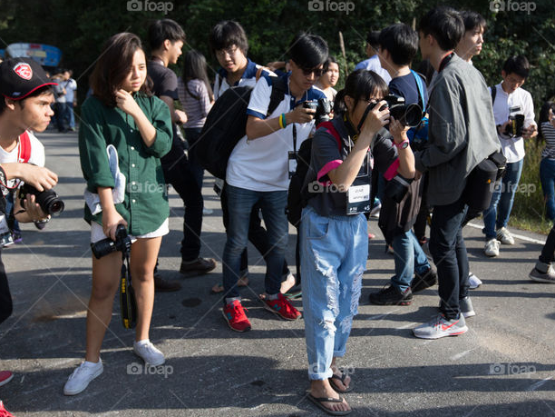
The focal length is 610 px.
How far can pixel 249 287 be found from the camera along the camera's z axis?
507 cm

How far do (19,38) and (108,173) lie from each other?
37.6m

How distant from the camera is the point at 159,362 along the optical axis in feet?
12.4

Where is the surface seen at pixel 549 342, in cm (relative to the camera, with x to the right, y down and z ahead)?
(181, 89, 397)

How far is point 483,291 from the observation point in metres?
4.91

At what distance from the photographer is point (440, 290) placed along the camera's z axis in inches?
159

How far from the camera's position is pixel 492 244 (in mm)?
5732

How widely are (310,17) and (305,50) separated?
630 inches

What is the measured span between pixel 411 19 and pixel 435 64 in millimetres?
14723

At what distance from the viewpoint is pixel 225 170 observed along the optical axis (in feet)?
14.0

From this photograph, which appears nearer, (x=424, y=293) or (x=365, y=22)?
(x=424, y=293)

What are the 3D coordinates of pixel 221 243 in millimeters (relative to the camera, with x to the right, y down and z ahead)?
(-568, 363, 6320)

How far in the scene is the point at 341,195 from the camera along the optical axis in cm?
305

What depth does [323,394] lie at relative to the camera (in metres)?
3.26

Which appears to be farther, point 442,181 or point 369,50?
point 369,50

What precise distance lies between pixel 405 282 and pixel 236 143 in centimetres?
167

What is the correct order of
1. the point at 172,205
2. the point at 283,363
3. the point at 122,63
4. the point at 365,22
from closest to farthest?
the point at 122,63, the point at 283,363, the point at 172,205, the point at 365,22

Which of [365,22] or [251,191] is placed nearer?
[251,191]

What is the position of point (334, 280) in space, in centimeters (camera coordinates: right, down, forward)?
(29, 37, 314)

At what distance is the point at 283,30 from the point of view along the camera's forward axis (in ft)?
62.6

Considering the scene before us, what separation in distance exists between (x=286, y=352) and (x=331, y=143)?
5.06ft

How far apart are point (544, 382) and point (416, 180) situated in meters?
1.52

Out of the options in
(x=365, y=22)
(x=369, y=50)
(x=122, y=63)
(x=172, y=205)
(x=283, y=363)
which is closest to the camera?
(x=122, y=63)
